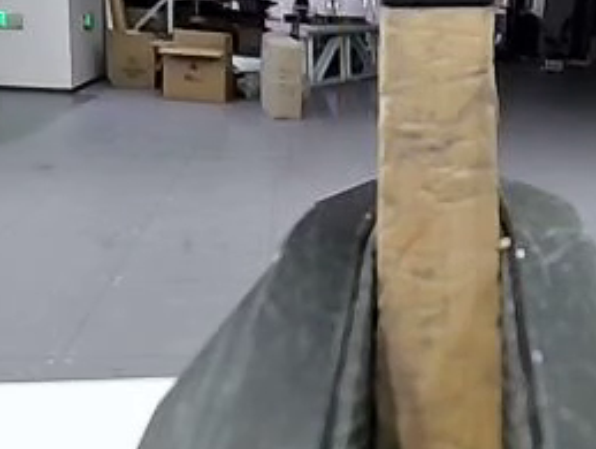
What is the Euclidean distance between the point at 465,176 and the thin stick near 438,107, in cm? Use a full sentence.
The actual distance between the point at 465,176 and the thin stick near 438,107 is close to 0.9 cm.
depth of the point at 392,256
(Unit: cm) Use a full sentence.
Looking through the camera, the point at 392,256 is about 7.3 cm away.
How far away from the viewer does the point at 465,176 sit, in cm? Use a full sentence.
The distance between the lens and the point at 465,176 is 7.5 cm.
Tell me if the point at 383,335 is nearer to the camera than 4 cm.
No.
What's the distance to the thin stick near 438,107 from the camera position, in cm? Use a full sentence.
From the viewpoint of this photo, the thin stick near 438,107 is 7.9 cm away.
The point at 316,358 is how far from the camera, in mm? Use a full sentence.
From the lens, the point at 316,358 is about 63 mm away.
